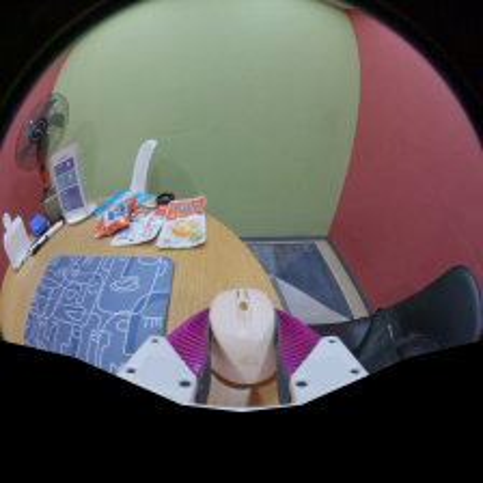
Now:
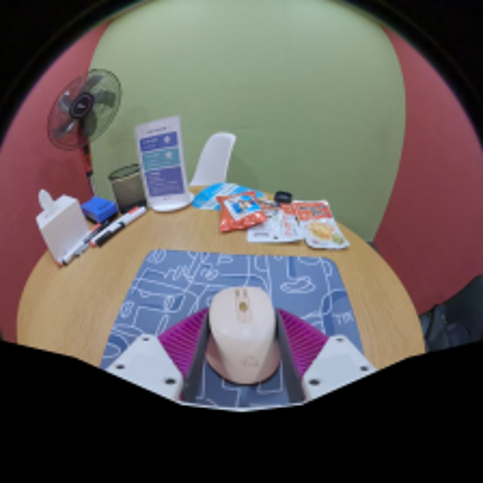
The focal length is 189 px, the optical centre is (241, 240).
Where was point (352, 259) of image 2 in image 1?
[203, 258]
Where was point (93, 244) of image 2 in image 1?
[31, 254]
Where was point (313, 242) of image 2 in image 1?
[164, 242]
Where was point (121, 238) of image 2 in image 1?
[46, 247]
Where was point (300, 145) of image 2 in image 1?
[234, 143]
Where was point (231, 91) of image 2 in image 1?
[164, 97]
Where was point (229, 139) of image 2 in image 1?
[151, 146]
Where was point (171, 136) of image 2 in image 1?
[70, 161]
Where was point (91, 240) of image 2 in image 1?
[30, 250]
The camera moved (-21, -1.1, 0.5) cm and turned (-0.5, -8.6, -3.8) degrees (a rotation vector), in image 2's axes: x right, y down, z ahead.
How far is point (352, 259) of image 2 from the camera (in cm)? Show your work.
Same point in image 1: (203, 258)
Lens distortion: too large to triangulate
Depth by eye ≈ 28.6 cm
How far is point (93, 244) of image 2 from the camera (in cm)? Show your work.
Same point in image 1: (31, 254)
Lens distortion: too large to triangulate
Depth by eye ≈ 28.9 cm
